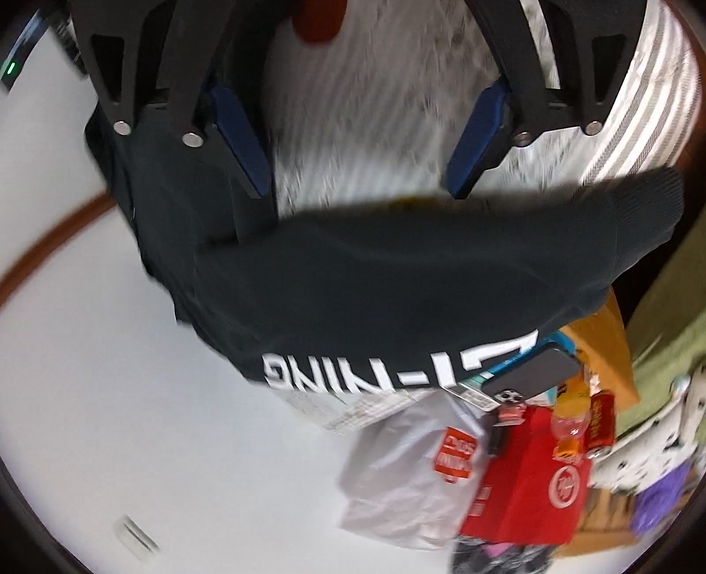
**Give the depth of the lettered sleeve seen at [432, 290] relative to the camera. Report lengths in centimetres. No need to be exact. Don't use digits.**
fifteen centimetres

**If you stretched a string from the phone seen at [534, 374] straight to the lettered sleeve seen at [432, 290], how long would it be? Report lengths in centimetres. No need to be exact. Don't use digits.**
twenty-four centimetres

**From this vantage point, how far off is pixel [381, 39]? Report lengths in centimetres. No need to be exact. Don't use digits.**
nine centimetres

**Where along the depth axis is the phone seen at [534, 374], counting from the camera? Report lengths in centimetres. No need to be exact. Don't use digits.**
twenty-six centimetres

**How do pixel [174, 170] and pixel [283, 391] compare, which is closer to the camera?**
pixel [174, 170]

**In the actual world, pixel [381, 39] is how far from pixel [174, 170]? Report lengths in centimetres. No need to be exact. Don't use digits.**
twenty-four centimetres

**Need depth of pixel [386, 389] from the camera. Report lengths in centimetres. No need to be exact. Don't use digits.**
twenty-three centimetres

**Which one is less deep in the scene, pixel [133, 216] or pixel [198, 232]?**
pixel [198, 232]

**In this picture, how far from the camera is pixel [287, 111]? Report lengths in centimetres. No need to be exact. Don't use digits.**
thirteen centimetres

